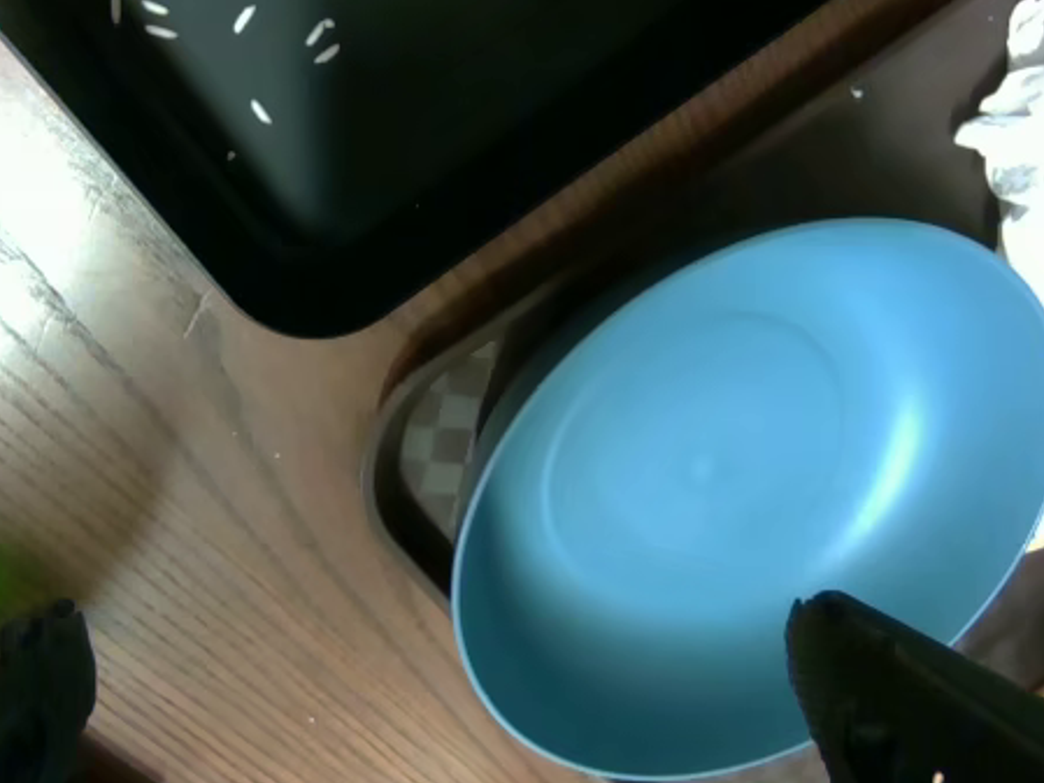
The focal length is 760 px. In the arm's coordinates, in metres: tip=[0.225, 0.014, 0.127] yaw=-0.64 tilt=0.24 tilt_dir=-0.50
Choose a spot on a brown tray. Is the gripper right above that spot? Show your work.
Brown tray: at (861, 156)
Where the gripper would land: (333, 339)
Gap right in the picture ≈ 0.170 m
Gap up in the picture ≈ 0.035 m
Picture right, in the arm's axes = (cos(yaw), sin(yaw)) = (cos(-0.64), sin(-0.64)) = (0.802, -0.597)
Picture up, in the arm's axes = (-sin(yaw), cos(yaw)) = (0.597, 0.802)
Move = gap right × picture right + gap up × picture up = 0.170 × (0.802, -0.597) + 0.035 × (0.597, 0.802) = (0.157, -0.073) m
New position = tip + move = (0.225, 0.014) + (0.157, -0.073) = (0.382, -0.059) m
Distance to move = √(0.157² + (-0.073)²) = 0.173 m
Lined up (within 0.02 m)? 0.173 ≥ 0.02, so no
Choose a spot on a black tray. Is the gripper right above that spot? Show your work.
Black tray: at (519, 54)
Where the gripper would land: (333, 339)
Gap right in the picture ≈ 0.057 m
Gap up in the picture ≈ 0.065 m
Picture right, in the arm's axes = (cos(yaw), sin(yaw)) = (cos(-0.64), sin(-0.64)) = (0.802, -0.597)
Picture up, in the arm's axes = (-sin(yaw), cos(yaw)) = (0.597, 0.802)
Move = gap right × picture right + gap up × picture up = 0.057 × (0.802, -0.597) + 0.065 × (0.597, 0.802) = (0.085, 0.018) m
New position = tip + move = (0.225, 0.014) + (0.085, 0.018) = (0.310, 0.032) m
Distance to move = √(0.085² + 0.018²) = 0.087 m
Lined up (within 0.02 m)? 0.087 ≥ 0.02, so no
